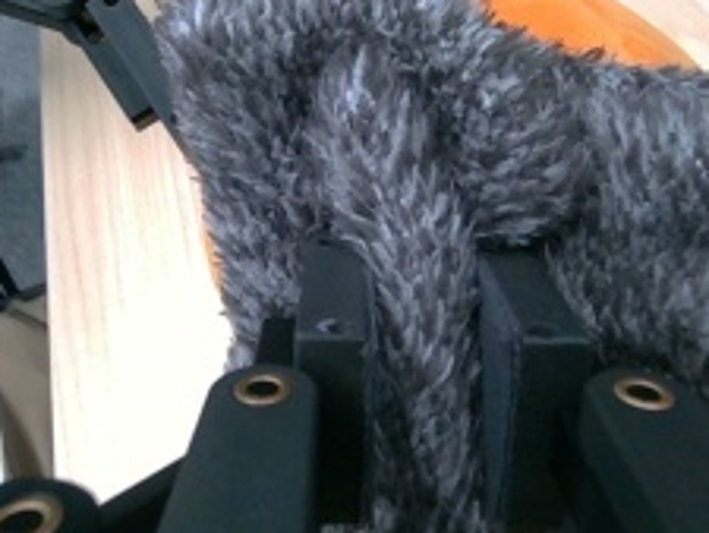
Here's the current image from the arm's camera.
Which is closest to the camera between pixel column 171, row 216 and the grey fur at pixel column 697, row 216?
The grey fur at pixel column 697, row 216 is closer to the camera.
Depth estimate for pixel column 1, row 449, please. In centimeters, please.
Approximately 31.0 cm.
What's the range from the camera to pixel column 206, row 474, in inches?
Somewhere near 2.3 in.
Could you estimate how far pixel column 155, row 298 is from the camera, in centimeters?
The depth is 23.6 cm.
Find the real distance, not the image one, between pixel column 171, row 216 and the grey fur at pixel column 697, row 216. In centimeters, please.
About 20.0 cm, straight-line.
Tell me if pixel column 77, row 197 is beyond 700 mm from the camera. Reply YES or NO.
NO
